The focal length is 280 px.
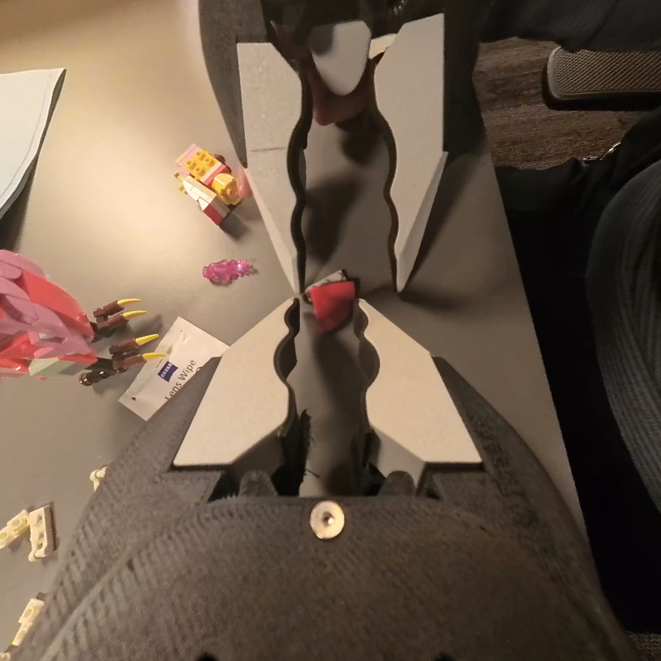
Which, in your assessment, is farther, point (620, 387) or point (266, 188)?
point (620, 387)

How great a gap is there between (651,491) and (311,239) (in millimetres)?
246

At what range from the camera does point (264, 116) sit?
11.3cm

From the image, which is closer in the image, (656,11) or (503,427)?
(503,427)

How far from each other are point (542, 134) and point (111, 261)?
1.26 meters

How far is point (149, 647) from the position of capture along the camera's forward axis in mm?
37

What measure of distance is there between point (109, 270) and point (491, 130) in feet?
3.95

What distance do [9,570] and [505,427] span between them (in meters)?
0.23

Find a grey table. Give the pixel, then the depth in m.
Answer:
(107, 107), 0.209 m

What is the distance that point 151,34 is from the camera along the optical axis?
0.22m

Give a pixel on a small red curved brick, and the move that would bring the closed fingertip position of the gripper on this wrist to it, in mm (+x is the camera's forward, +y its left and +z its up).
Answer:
(332, 304), offset (-5, -1, -1)

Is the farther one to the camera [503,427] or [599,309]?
[599,309]

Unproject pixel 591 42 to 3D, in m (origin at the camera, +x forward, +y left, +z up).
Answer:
(0.181, -0.170, 0.188)

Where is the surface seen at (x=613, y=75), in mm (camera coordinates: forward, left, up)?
(254, -259, 233)

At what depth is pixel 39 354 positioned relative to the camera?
0.369ft

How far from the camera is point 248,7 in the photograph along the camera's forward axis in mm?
98

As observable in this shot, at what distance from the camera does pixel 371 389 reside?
0.271ft

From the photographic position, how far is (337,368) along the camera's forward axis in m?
0.15

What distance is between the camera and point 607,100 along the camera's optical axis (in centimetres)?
25.8
